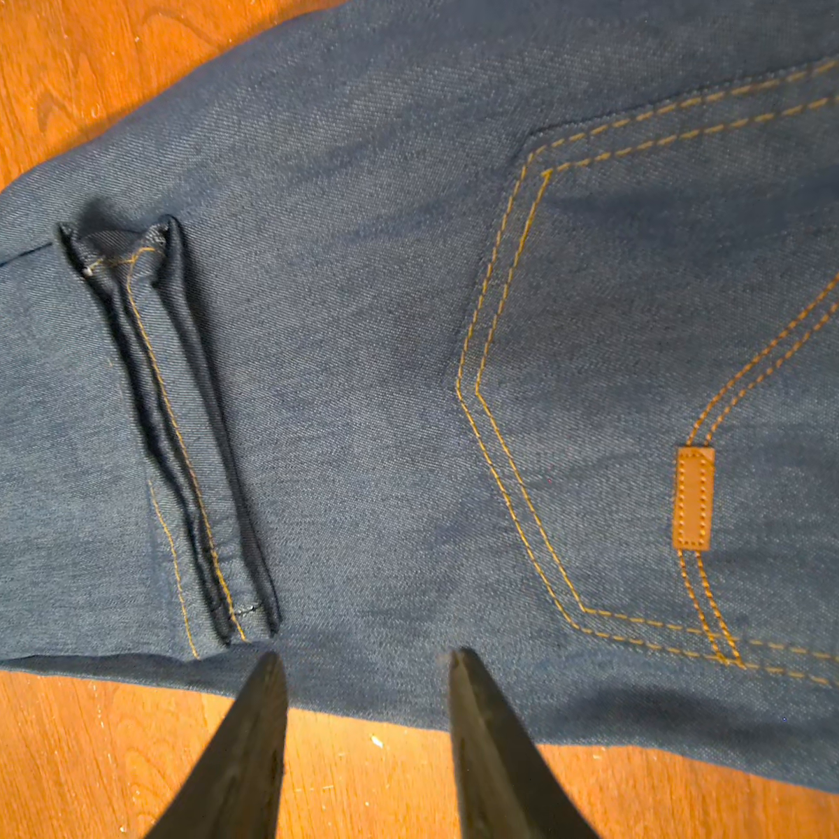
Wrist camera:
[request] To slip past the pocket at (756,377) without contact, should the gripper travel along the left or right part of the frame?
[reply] left
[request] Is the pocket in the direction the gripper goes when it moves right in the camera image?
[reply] yes
